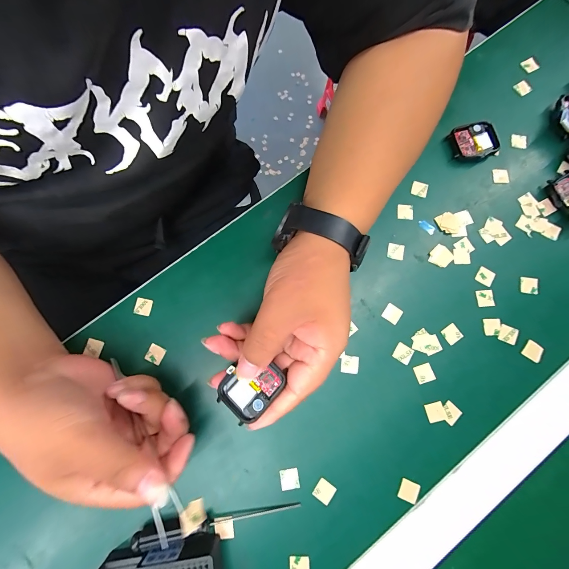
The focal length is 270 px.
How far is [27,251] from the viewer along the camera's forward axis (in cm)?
34.7

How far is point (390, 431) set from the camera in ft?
0.781

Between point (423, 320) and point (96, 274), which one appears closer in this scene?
point (423, 320)

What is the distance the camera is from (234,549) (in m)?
0.221

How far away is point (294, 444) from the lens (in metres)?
0.240

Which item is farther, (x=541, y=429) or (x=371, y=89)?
(x=541, y=429)

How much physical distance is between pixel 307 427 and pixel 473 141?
1.079ft

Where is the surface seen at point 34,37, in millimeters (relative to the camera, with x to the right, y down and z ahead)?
(-129, -128, 141)

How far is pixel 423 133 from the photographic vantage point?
9.23 inches

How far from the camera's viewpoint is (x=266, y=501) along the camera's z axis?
0.750ft

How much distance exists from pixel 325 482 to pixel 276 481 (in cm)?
4.2

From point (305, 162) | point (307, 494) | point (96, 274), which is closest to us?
point (307, 494)

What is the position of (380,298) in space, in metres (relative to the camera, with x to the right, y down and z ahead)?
(0.092, 0.013, 0.261)

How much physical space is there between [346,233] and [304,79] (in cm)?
123.5

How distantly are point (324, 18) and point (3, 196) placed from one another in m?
0.309

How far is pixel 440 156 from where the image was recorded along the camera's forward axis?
29.4cm

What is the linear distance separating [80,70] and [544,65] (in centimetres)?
45.6

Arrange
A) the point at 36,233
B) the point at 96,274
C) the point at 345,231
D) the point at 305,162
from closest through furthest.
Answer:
the point at 345,231
the point at 36,233
the point at 96,274
the point at 305,162

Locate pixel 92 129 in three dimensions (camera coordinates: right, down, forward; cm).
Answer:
(-14.9, -12.0, 21.1)

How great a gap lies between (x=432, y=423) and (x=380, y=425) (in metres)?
0.047

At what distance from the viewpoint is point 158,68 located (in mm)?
189

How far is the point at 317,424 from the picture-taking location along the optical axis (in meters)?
0.243

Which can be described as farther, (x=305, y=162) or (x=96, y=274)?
(x=305, y=162)
